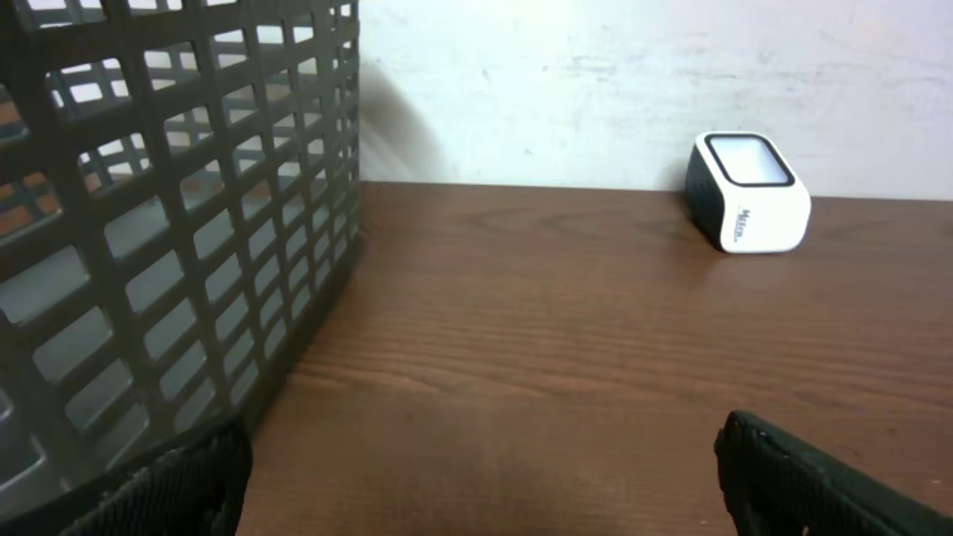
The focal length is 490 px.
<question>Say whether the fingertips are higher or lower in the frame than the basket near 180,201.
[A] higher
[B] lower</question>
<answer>[B]</answer>
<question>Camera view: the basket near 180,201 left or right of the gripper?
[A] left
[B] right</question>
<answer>[A]</answer>
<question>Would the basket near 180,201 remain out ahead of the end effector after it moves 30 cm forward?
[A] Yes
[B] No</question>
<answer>[B]</answer>
